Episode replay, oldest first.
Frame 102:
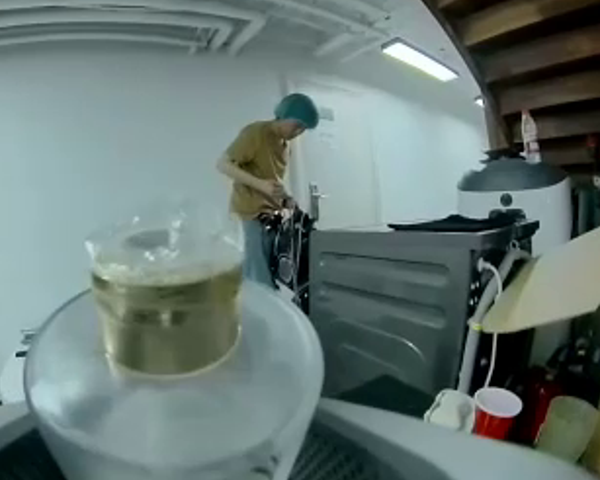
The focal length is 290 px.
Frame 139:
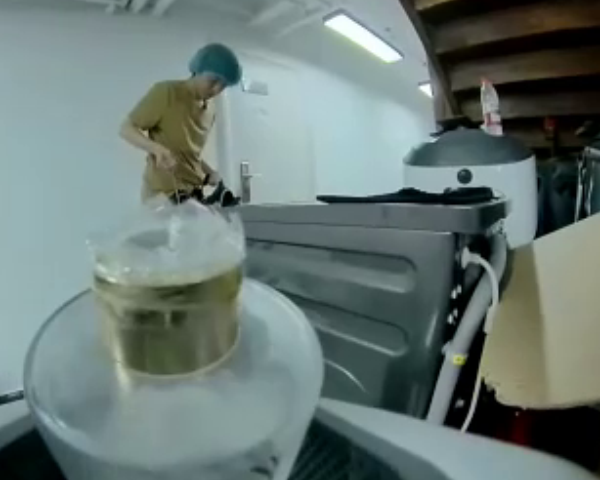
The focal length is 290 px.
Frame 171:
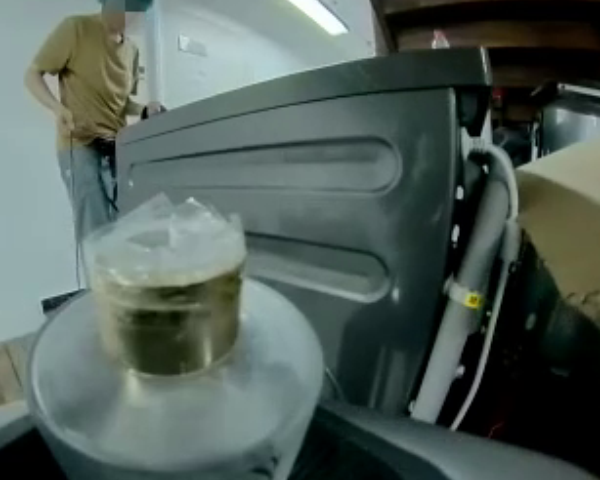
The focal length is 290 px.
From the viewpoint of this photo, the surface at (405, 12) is five feet away.
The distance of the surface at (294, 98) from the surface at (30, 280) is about six feet.
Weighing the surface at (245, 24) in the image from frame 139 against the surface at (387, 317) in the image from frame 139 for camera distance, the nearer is the surface at (387, 317) in the image from frame 139.
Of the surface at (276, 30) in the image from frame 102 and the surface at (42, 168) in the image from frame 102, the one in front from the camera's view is the surface at (42, 168) in the image from frame 102.
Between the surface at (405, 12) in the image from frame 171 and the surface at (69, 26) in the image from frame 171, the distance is six feet.
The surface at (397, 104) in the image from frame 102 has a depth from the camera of twelve feet.
